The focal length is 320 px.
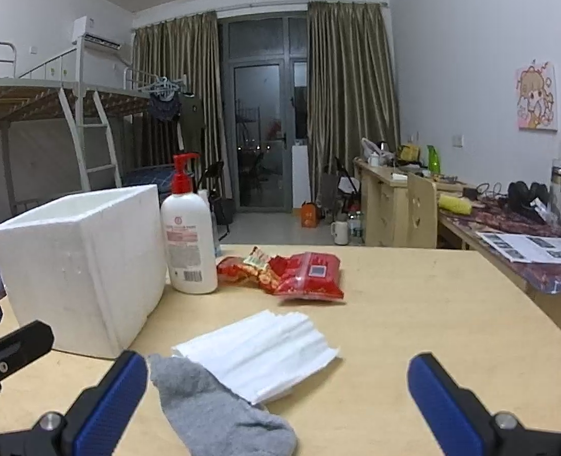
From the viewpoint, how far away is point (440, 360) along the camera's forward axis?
27.8 centimetres

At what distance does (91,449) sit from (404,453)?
0.217 m

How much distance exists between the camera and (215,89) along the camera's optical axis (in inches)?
139.54

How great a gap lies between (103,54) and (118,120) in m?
0.930

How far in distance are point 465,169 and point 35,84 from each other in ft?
8.790

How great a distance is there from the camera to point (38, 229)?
0.244 metres

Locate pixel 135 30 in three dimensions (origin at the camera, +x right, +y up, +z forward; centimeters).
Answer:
(-198.1, 284.5, 342.8)

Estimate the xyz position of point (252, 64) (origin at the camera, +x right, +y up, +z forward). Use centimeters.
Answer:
(-34.5, 209.9, 362.1)

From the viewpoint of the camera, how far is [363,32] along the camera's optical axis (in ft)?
10.437

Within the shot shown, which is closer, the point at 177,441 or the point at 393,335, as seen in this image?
the point at 177,441

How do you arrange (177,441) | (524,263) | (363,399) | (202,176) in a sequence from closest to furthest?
(177,441), (363,399), (524,263), (202,176)

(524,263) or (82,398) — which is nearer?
(82,398)

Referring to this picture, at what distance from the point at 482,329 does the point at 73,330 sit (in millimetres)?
486

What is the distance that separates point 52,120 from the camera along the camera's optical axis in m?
2.385

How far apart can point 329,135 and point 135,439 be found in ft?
11.934

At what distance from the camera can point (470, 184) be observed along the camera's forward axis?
5.563ft

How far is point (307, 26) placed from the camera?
338.8 cm

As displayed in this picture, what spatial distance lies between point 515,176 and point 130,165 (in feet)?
13.443

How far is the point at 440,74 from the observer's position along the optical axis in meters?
1.999

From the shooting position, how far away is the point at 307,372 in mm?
249

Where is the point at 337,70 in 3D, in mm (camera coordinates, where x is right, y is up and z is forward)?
(662, 1881, 3349)

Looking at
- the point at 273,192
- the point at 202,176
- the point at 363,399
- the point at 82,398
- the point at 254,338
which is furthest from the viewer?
the point at 273,192
